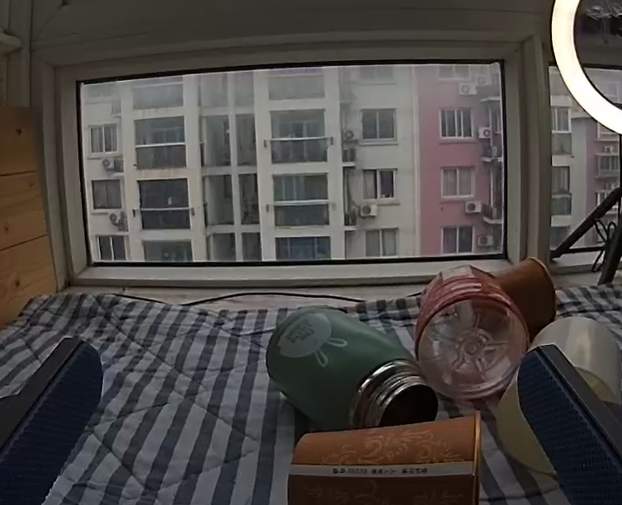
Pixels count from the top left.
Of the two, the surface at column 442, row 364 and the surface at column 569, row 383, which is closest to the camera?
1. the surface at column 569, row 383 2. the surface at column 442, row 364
1. the surface at column 569, row 383
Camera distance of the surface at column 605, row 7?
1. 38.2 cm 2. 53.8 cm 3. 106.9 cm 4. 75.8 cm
2. 53.8 cm
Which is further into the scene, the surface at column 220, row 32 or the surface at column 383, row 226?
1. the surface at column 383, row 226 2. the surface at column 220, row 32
1. the surface at column 383, row 226
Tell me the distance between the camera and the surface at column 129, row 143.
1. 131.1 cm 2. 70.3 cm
2. 70.3 cm
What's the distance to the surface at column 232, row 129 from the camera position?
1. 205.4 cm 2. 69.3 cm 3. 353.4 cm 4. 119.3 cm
2. 69.3 cm
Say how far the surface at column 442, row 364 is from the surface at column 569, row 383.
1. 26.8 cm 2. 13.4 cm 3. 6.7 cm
1. 26.8 cm
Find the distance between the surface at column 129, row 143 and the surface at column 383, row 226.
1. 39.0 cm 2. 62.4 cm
1. 39.0 cm
